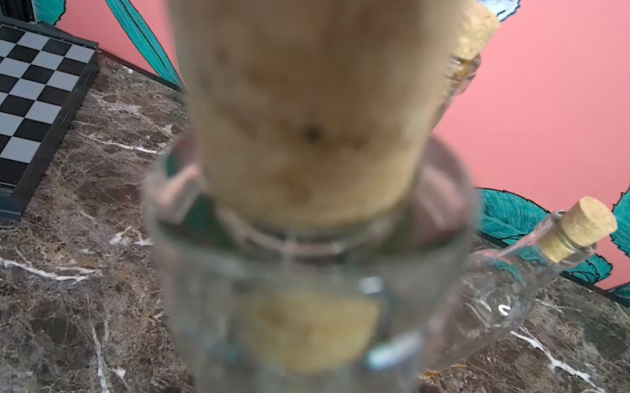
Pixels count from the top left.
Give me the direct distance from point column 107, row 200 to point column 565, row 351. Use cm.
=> 60.1 centimeters
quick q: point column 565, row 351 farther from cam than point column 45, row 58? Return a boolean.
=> true
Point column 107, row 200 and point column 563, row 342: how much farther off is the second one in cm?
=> 11.6 centimeters
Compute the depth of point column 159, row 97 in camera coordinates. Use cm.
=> 54.1 centimeters
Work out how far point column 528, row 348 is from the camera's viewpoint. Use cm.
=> 51.1 centimeters
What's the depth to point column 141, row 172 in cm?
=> 46.2 centimeters
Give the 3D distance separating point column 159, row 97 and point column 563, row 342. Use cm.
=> 63.6 centimeters
